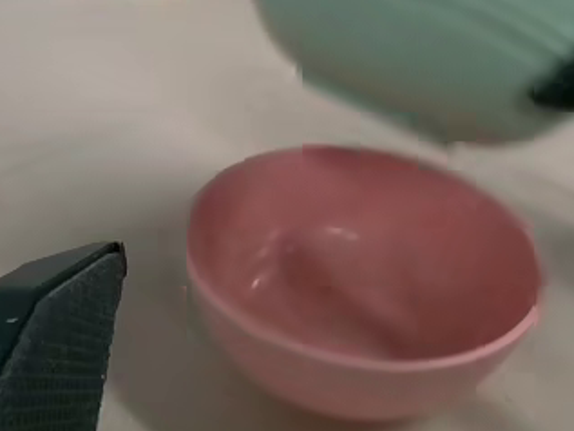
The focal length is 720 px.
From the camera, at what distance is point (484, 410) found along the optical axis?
0.877 ft

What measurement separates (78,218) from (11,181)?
4.9 cm

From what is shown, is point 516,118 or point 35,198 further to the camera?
point 35,198

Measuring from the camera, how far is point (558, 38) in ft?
0.683

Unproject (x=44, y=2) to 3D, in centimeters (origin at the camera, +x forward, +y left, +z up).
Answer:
(59.8, 20.2, 17.7)

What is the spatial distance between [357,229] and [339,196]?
0.017 m

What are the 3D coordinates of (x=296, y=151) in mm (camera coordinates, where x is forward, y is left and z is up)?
(312, -4, 28)

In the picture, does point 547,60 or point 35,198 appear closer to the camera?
point 547,60

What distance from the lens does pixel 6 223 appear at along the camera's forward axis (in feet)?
1.119

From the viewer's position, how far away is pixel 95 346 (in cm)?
9.0

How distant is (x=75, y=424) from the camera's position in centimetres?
8.2

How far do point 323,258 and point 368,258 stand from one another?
0.020 m

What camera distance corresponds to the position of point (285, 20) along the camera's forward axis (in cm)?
24.4

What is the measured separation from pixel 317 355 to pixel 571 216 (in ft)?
0.733

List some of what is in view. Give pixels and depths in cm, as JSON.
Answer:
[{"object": "pink bowl", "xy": [357, 281], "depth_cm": 31.4}]

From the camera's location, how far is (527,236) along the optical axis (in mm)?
259

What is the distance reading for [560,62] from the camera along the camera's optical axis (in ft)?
0.694

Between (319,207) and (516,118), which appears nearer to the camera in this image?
(516,118)
